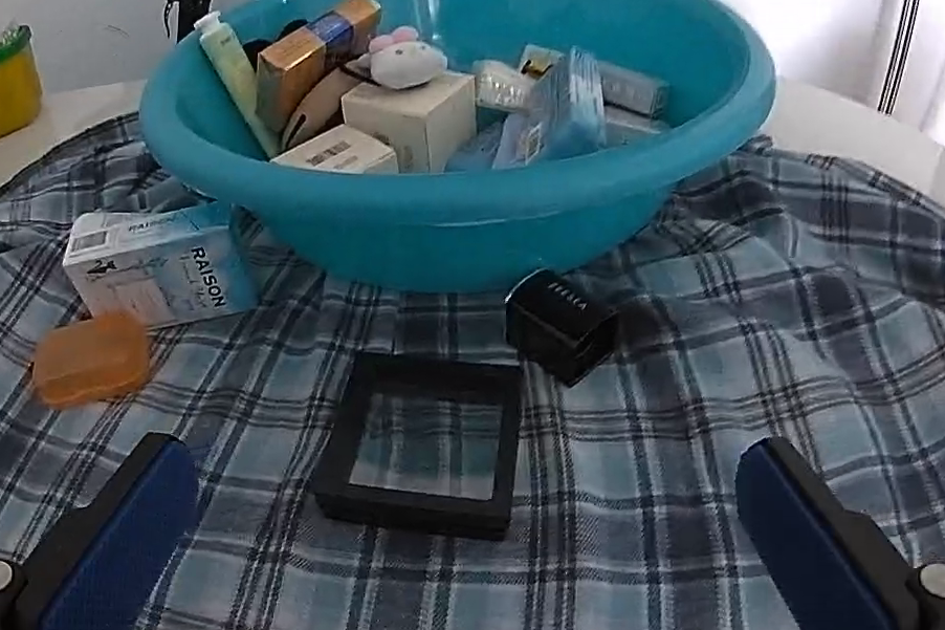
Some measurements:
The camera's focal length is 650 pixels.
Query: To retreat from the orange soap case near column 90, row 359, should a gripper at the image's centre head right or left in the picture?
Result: right
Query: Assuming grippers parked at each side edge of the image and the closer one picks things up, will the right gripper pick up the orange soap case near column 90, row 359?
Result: no
